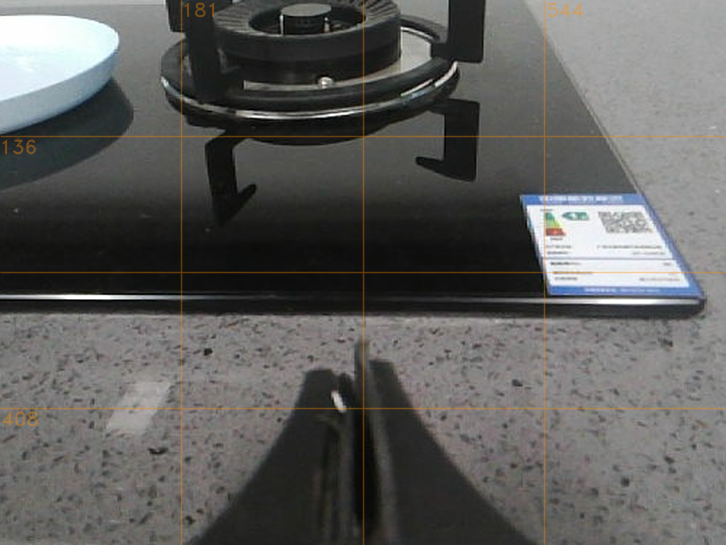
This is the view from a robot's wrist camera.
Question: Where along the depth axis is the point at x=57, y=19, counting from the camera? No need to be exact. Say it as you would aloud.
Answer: forty-six centimetres

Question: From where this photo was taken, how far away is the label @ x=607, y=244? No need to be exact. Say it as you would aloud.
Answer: twenty-five centimetres

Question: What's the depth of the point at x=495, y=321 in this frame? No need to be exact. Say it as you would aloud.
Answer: twenty-three centimetres

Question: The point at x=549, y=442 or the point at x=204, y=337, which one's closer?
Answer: the point at x=549, y=442

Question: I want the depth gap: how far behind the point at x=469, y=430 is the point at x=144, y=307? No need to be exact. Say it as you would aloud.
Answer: four centimetres

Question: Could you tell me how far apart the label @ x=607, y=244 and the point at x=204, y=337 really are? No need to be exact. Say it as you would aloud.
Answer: fourteen centimetres

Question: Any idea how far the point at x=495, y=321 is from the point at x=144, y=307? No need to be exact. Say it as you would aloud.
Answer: twelve centimetres

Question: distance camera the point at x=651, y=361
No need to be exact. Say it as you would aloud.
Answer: twenty-two centimetres

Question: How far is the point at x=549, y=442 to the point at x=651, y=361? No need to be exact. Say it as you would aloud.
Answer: five centimetres

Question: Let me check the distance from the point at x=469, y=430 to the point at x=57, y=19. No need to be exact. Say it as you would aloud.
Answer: forty-one centimetres

